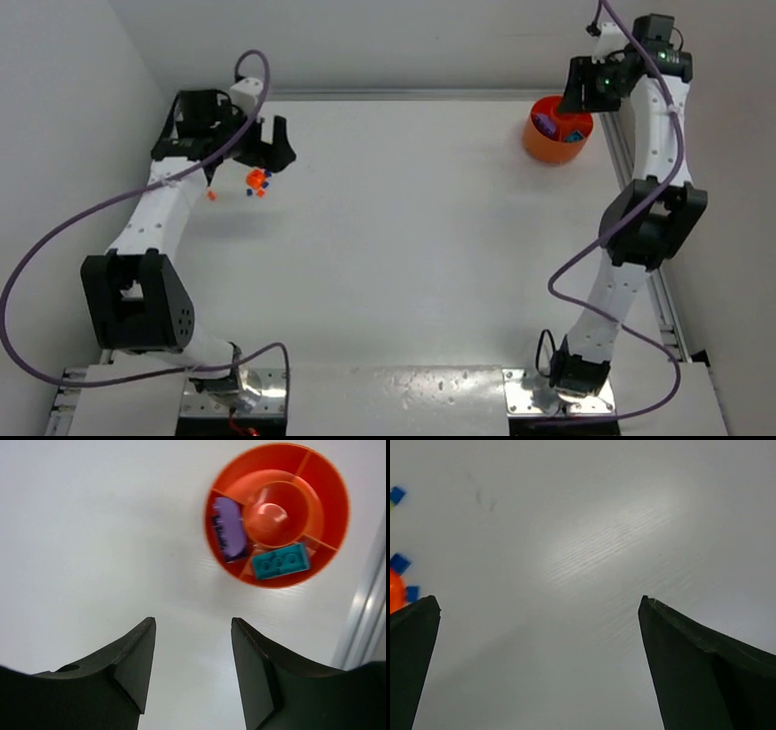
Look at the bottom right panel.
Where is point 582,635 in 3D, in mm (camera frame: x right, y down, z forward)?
(-1, 50, 352)

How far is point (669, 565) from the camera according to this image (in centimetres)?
37.5

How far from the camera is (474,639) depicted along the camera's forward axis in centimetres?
33.0

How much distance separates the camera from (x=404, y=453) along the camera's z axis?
0.322m

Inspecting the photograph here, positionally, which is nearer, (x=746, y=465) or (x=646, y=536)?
(x=646, y=536)

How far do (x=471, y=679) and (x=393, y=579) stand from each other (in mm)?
118

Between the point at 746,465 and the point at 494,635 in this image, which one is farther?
the point at 746,465

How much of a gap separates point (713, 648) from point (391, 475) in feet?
1.107

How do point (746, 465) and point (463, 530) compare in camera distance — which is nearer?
point (463, 530)

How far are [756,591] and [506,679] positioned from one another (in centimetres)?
28.0

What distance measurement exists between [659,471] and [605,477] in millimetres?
60

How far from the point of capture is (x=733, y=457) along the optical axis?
39.8cm

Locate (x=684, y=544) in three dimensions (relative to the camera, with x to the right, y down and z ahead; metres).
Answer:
(0.107, -0.044, 0.380)

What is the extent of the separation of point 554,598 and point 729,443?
10.42 inches

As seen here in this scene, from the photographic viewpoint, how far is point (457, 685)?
1.067ft

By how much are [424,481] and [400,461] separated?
0.031 m

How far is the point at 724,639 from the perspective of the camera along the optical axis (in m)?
0.100

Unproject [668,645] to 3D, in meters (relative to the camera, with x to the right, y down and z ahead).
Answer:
(0.027, 0.019, 0.117)

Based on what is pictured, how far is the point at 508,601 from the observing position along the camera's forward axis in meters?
0.338

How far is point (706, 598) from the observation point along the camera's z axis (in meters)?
0.383

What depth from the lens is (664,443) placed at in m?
0.381

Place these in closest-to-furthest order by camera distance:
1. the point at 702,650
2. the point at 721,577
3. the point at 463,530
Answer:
the point at 702,650, the point at 463,530, the point at 721,577

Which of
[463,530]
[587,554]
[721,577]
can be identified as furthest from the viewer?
[721,577]
